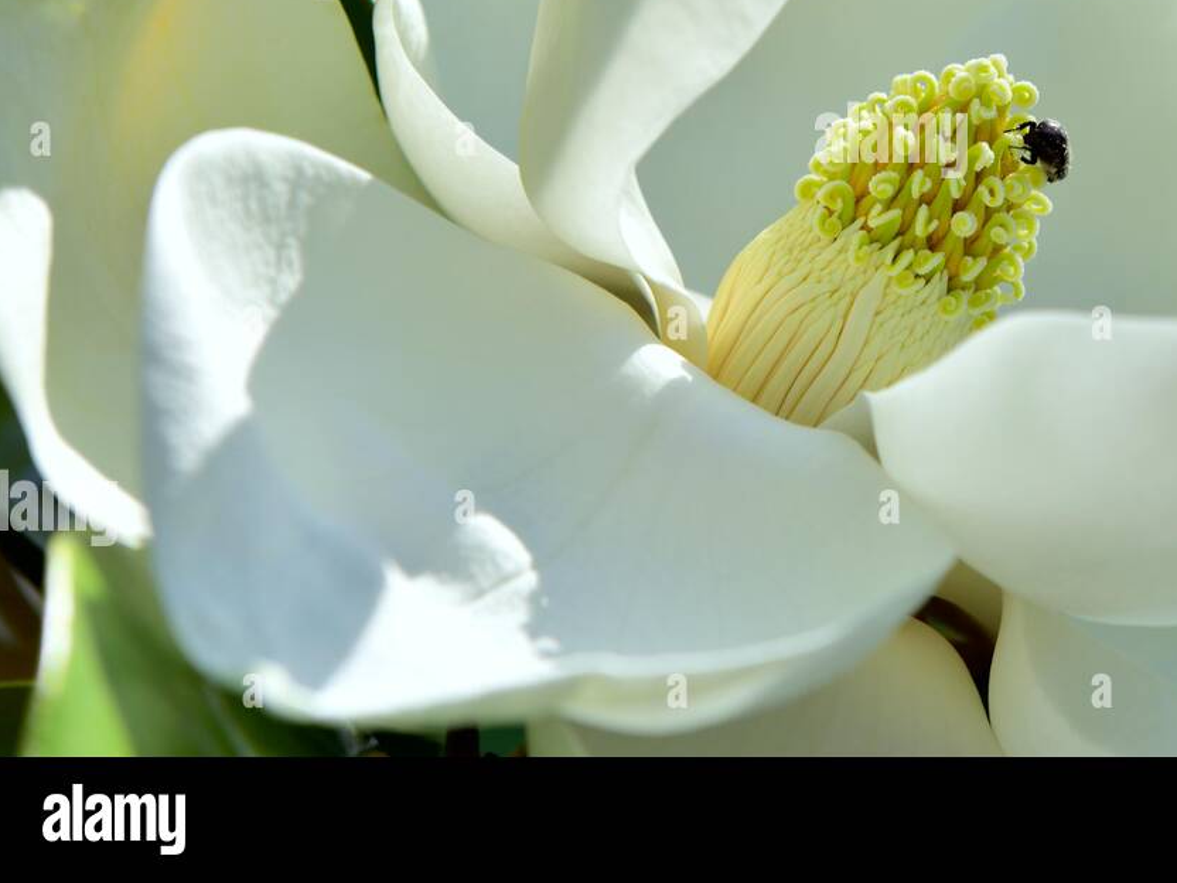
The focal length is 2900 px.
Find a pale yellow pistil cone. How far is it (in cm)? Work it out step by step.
Pixel: (884, 246)
Edges: (749, 398), (1031, 85)
Size in the image = sqrt((1031 - 749)^2 + (398 - 85)^2) = 421 px
Physical size ≈ 5.6 cm
Distance = focal length * physical size / size in the image = 2900 * 5.6 / 421 = 38.6 cm
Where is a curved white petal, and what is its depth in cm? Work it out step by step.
Pixel: (476, 474)
Edges: (145, 326), (873, 645)
Size in the image = sqrt((873 - 145)^2 + (645 - 326)^2) = 795 px
Physical size ≈ 8.8 cm
Distance = focal length * physical size / size in the image = 2900 * 8.8 / 795 = 32.1 cm
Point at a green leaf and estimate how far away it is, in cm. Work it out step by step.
Pixel: (135, 674)
Edges: (45, 607), (337, 754)
Size in the image = sqrt((337 - 45)^2 + (754 - 607)^2) = 327 px
Physical size ≈ 3.5 cm
Distance = focal length * physical size / size in the image = 2900 * 3.5 / 327 = 31.0 cm
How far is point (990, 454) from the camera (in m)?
0.318
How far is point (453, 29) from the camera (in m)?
0.385
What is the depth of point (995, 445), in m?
0.317
